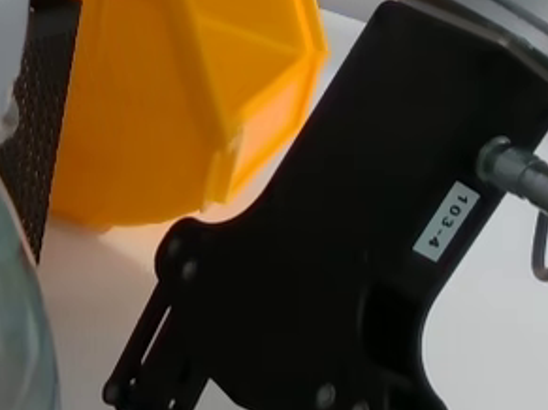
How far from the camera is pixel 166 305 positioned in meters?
0.269

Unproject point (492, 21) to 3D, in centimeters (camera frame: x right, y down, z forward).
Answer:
(4.2, -3.6, 22.9)

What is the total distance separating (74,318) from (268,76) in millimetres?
162

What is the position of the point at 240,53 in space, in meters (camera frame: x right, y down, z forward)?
(-0.015, -0.069, 0.522)

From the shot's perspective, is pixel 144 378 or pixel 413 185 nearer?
pixel 413 185

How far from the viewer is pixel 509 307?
0.487 metres

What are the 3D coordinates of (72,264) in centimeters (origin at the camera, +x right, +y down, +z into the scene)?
(-7.6, 2.3, 43.1)

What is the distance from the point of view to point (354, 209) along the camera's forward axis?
242 mm

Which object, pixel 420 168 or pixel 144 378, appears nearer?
pixel 420 168

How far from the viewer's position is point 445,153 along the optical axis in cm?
23.6

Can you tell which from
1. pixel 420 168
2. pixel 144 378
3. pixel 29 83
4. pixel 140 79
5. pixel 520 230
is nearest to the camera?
pixel 420 168

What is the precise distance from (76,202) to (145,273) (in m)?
0.042

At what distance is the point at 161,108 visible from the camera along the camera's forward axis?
417 millimetres

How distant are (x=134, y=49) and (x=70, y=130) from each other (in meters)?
0.047

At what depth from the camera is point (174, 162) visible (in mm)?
426

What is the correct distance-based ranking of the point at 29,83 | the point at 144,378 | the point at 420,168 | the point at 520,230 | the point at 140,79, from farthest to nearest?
1. the point at 520,230
2. the point at 140,79
3. the point at 29,83
4. the point at 144,378
5. the point at 420,168

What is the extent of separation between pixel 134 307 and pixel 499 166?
0.686 ft

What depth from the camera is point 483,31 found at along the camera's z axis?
23.3 cm

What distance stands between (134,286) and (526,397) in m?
0.149

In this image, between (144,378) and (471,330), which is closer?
(144,378)

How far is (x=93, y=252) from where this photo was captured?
17.39 inches

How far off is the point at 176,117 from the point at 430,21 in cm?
19.1

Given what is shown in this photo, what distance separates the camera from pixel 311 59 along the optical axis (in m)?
0.518
